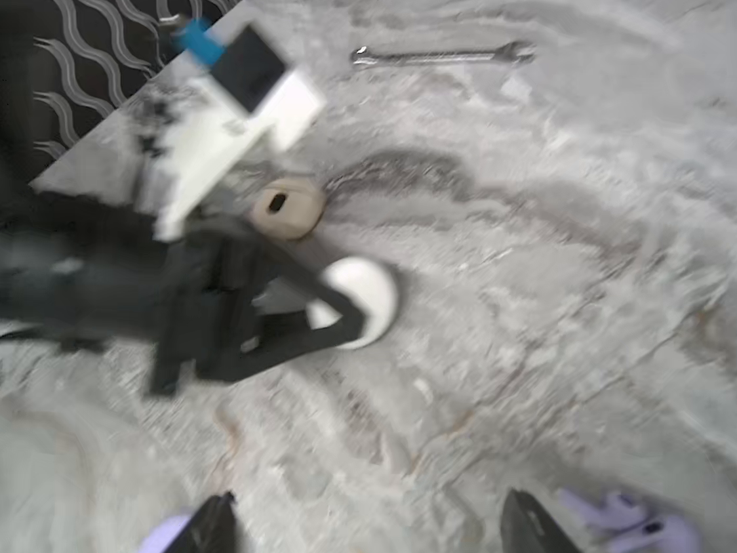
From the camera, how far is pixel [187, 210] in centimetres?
18.6 centimetres.
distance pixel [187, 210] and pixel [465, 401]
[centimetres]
16.1 centimetres.
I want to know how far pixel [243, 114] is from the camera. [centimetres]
18.9 centimetres.
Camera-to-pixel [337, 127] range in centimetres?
39.6 centimetres.
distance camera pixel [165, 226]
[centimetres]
18.9 centimetres.
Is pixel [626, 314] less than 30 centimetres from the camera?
Yes.
